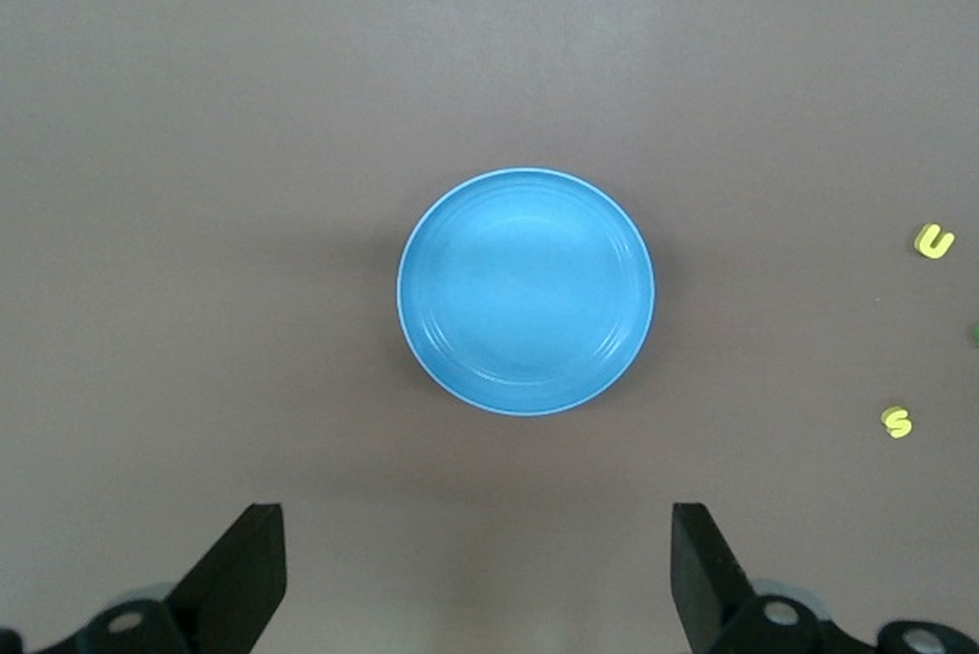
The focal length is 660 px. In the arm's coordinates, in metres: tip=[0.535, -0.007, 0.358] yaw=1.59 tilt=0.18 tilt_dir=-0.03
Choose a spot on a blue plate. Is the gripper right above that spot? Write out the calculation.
Blue plate: at (525, 270)
Where the gripper would land: (510, 228)
Gap right in the picture ≈ 0.010 m
Gap up in the picture ≈ -0.035 m
Picture right, in the arm's axes = (cos(yaw), sin(yaw)) = (cos(1.59), sin(1.59)) = (-0.019, 1.000)
Picture up, in the arm's axes = (-sin(yaw), cos(yaw)) = (-1.000, -0.019)
Move = gap right * picture right + gap up * picture up = 0.010 * (-0.019, 1.000) + (-0.035) * (-1.000, -0.019) = (0.035, 0.011) m
Target = tip + move = (0.535, -0.007) + (0.035, 0.011) = (0.570, 0.004) m
Distance to move = sqrt(0.035^2 + 0.011^2) = 0.037 m
Lined up (within 0.02 m)? 0.037 >= 0.02, so no
